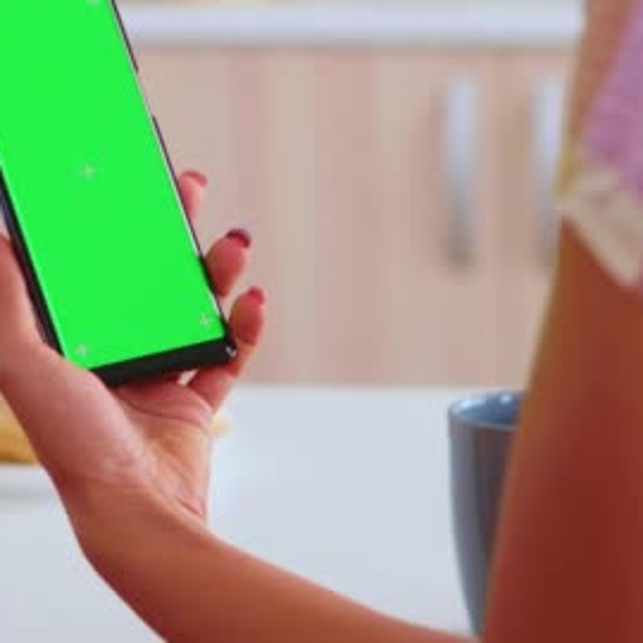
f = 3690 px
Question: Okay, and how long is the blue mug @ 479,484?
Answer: 0.11 meters

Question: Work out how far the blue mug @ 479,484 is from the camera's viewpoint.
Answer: 1.69 meters

